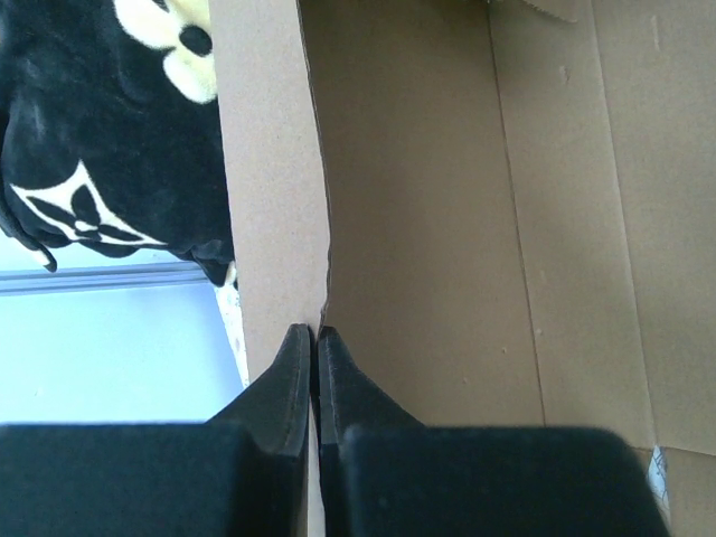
Taking depth into account, what's the distance between the point at (x=195, y=360) and the point at (x=547, y=398)?
about 627 millimetres
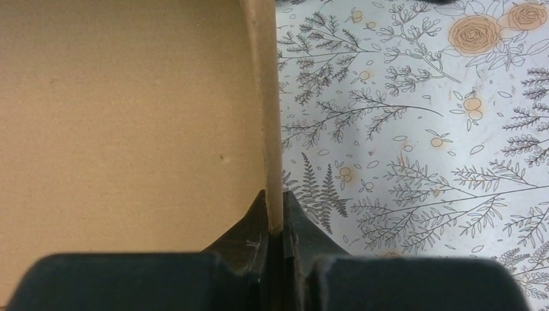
Taking depth into account, what's the distance between the point at (x=547, y=296) and the point at (x=293, y=72)?
about 271 millimetres
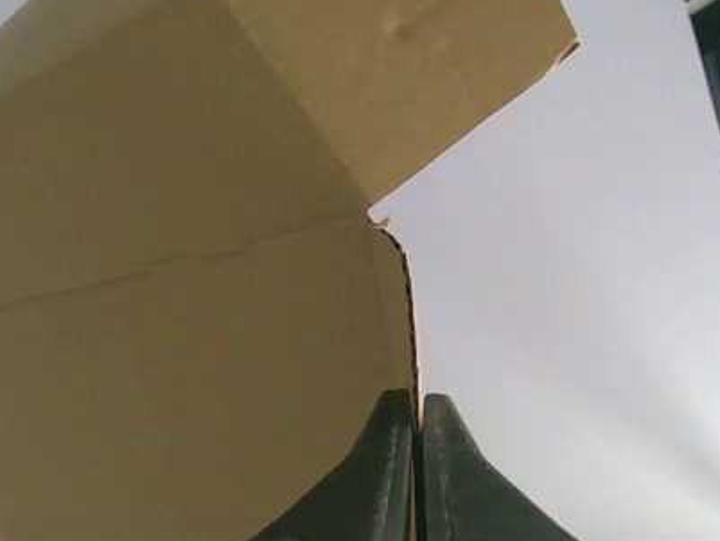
Taking depth into account, what's the distance between the point at (x=212, y=105) and the point at (x=121, y=76)?
about 22 millimetres
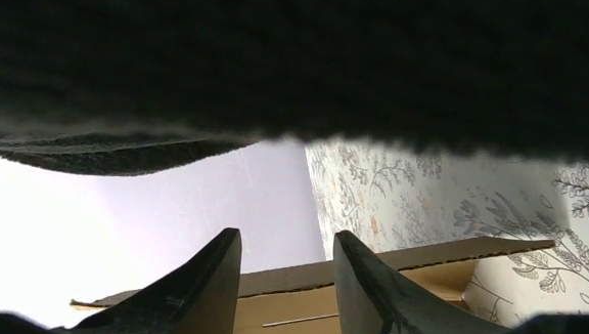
Taking depth into account, what's the distance between the point at (x=406, y=306) and the point at (x=233, y=268)?
about 58 millimetres
